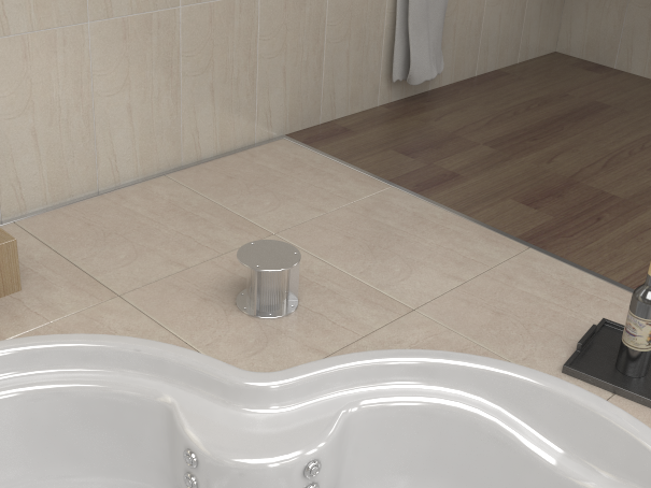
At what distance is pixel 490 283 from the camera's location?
7.99 feet

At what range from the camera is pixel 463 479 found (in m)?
2.16

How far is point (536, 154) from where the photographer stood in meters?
3.22

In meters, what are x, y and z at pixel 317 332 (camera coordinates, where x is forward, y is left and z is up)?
(2.19, 0.02, -0.20)

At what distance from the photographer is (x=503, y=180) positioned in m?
3.01

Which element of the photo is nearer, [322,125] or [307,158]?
[307,158]

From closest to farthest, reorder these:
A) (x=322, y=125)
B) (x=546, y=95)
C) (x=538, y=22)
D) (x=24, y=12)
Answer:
1. (x=24, y=12)
2. (x=322, y=125)
3. (x=546, y=95)
4. (x=538, y=22)

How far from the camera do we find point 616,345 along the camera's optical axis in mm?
2198

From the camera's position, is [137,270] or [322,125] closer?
[137,270]

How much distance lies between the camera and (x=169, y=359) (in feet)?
6.72

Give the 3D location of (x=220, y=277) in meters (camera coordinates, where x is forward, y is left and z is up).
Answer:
(2.38, 0.26, -0.08)

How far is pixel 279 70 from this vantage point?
10.2 feet

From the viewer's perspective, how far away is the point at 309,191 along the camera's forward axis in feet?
9.36

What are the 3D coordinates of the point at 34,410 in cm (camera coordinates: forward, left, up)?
(206, 62, -36)

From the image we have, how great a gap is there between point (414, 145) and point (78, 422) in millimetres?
1584

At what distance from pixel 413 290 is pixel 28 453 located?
0.98 metres

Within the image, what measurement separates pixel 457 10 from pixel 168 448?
2.26 m

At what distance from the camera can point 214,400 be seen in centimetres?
202

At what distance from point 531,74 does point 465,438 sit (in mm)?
2278

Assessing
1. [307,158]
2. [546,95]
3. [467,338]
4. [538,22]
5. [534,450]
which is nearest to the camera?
[534,450]

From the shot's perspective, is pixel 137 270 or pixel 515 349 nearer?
pixel 515 349

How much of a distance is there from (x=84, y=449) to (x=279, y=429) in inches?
18.9

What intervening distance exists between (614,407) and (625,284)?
58cm
